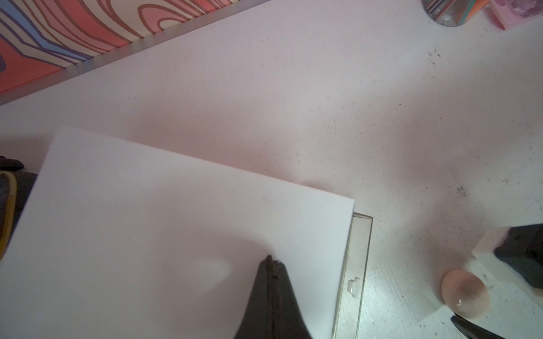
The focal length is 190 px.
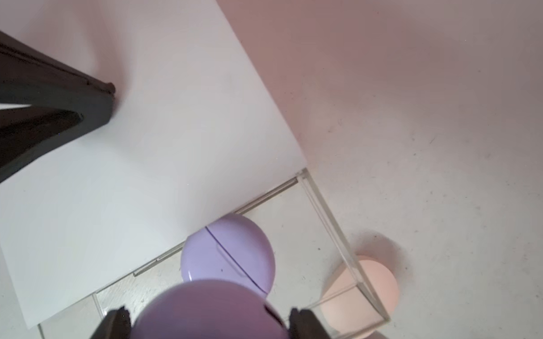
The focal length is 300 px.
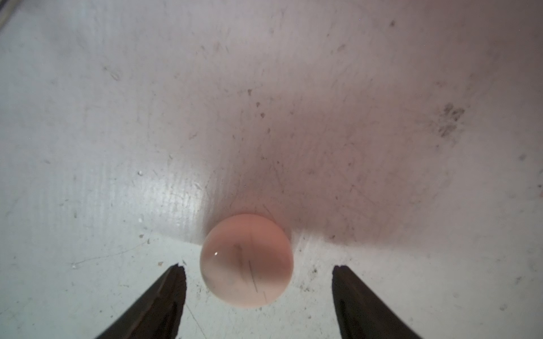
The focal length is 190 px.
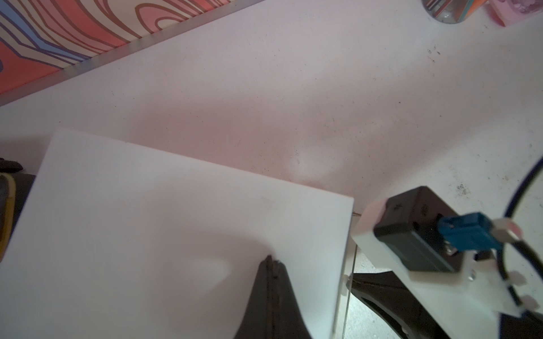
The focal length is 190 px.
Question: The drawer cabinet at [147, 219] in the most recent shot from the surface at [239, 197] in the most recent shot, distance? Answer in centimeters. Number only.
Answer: 4.6

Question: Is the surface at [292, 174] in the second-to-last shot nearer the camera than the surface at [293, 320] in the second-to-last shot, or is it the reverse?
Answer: surface at [292, 174] in the second-to-last shot

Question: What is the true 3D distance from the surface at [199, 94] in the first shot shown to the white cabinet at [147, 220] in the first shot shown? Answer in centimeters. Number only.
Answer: 19.2

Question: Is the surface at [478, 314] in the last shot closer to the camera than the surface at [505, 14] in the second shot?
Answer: Yep.

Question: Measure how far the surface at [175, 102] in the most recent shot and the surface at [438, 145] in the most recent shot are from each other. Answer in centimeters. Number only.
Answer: 35.7

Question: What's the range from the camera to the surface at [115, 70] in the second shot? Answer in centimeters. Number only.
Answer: 13.9

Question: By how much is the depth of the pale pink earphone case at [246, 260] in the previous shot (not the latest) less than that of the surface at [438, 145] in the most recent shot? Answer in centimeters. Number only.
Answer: 16.3

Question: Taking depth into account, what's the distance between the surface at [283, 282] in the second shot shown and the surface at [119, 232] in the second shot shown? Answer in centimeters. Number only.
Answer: 16.8

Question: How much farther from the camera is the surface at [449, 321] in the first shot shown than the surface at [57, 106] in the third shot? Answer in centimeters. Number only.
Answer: 13.4

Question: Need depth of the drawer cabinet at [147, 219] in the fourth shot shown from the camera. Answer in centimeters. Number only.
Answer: 9.4

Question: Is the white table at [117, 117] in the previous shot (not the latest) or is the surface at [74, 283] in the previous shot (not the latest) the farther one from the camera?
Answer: surface at [74, 283] in the previous shot (not the latest)

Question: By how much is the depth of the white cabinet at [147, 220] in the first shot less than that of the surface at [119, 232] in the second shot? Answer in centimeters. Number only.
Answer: 3.7

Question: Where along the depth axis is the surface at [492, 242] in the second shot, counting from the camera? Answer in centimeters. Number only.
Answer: 26.4

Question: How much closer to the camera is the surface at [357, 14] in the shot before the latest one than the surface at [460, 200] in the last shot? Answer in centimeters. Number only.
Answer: 17.0

